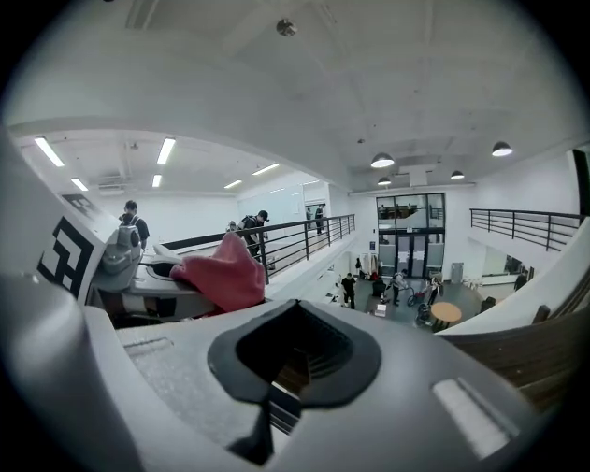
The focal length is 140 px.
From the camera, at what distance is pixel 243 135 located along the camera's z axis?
59.79 inches

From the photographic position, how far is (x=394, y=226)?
6.24 meters

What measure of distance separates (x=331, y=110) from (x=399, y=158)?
400.1 centimetres

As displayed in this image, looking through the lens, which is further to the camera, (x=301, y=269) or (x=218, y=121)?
(x=301, y=269)

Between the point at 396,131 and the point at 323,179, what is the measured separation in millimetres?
2764

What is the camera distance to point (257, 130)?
5.502ft

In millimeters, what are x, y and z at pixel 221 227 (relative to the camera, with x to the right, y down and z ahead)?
(-3826, -423, 6831)

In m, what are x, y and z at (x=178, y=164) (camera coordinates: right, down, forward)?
(-4.471, -2.672, 4.140)

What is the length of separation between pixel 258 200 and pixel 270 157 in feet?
14.83

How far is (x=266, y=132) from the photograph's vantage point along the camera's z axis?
5.988 ft

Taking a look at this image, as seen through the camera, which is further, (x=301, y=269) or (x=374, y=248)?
(x=374, y=248)

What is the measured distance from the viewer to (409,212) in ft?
18.80

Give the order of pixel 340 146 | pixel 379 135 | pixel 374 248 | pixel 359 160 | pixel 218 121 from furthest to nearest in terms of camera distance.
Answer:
pixel 374 248
pixel 359 160
pixel 340 146
pixel 379 135
pixel 218 121

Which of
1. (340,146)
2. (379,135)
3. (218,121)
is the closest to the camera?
(218,121)

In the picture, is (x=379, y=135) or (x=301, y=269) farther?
(x=379, y=135)

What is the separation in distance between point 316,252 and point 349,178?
4243 mm

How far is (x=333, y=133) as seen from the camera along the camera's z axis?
3497 millimetres

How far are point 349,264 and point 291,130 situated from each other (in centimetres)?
704.3

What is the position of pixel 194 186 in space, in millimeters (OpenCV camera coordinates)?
(-4690, -2268, 5543)

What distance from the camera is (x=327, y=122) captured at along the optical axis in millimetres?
3069

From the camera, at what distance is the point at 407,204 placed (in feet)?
18.75

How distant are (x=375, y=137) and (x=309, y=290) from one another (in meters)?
4.83

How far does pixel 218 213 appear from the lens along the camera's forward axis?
21.924 feet
